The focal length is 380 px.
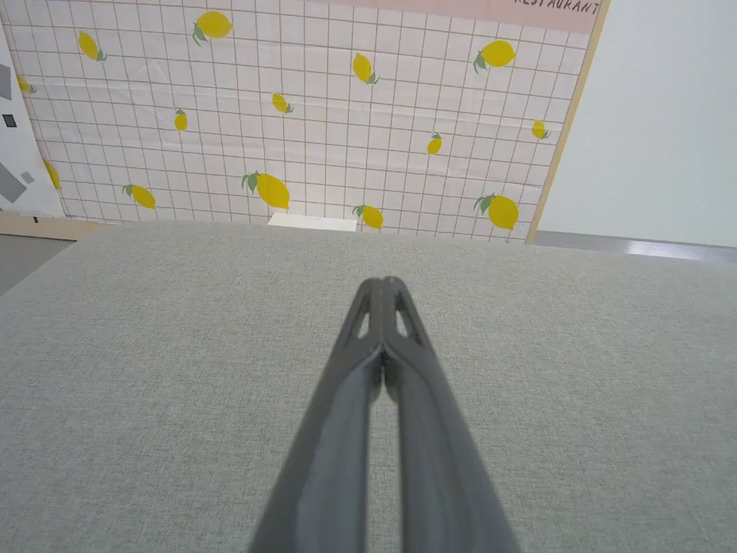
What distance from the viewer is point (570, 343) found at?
315mm

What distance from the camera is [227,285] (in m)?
0.357

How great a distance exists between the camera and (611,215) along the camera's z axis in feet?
3.797

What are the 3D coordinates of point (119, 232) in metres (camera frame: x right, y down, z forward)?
(-0.298, -0.053, 0.445)

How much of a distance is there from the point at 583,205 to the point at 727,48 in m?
0.507

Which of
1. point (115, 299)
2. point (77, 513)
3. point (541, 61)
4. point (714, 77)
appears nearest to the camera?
point (77, 513)

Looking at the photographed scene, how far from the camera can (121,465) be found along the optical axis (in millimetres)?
210

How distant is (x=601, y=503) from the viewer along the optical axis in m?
0.211

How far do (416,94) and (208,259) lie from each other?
2.101ft

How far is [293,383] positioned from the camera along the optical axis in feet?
0.863

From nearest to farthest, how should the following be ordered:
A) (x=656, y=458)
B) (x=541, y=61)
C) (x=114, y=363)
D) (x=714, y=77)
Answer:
(x=656, y=458) < (x=114, y=363) < (x=541, y=61) < (x=714, y=77)

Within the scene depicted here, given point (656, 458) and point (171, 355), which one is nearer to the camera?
point (656, 458)

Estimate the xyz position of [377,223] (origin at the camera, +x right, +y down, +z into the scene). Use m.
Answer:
(0.023, -0.141, 0.990)

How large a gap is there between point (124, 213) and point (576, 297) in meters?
1.077

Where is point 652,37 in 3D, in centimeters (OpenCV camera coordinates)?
(70.4, -59.2, 88.7)

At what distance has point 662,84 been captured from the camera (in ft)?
3.107

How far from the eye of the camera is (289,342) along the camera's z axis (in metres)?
0.296

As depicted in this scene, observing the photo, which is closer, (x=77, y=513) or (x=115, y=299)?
(x=77, y=513)

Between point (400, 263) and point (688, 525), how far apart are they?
11.60 inches

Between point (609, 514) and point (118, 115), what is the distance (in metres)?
1.097

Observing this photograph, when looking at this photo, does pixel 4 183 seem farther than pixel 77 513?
Yes

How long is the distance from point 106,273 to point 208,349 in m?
0.170

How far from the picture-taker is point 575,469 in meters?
0.226
